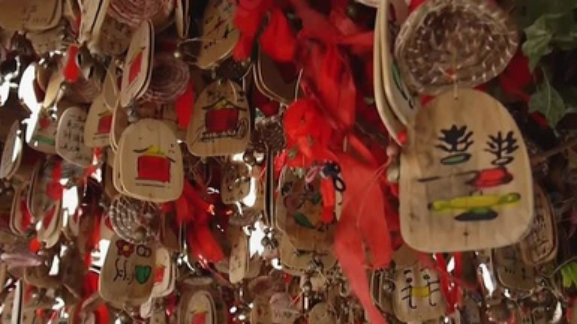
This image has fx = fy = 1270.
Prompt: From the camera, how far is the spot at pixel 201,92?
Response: The depth is 113.8 cm.

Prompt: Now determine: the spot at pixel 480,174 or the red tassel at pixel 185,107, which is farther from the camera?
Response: The red tassel at pixel 185,107, it's more distant.

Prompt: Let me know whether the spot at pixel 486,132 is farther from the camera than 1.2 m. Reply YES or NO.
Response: NO

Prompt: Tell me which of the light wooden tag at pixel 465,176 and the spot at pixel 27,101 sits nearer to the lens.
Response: the light wooden tag at pixel 465,176

